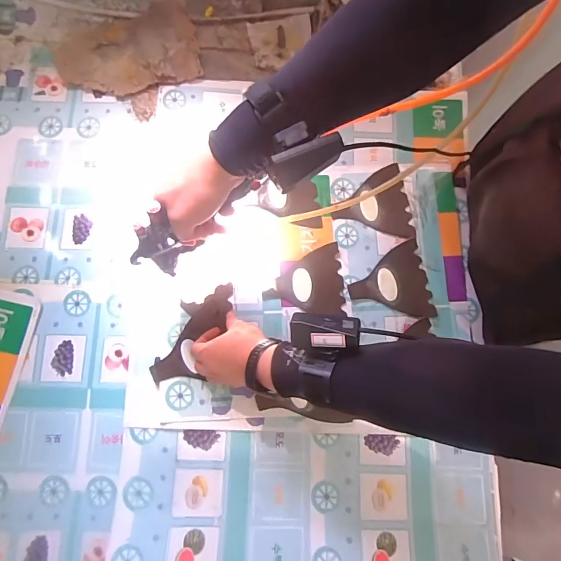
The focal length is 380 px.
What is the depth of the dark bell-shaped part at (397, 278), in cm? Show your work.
Edge pixels: (348, 291), (430, 292)
Physical size ≈ 12.5 cm
Size in the image = √((430 - 348)² + (292 - 291)²) = 82 px
Depth = focal length · physical size / size in the image = 380 · 12.5 / 82 = 57.9 cm
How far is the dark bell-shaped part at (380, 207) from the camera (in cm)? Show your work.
Edge pixels: (332, 215), (412, 215)
Physical size ≈ 12.5 cm
Size in the image = 412 - 332 = 80 px
Depth = focal length · physical size / size in the image = 380 · 12.5 / 80 = 59.4 cm
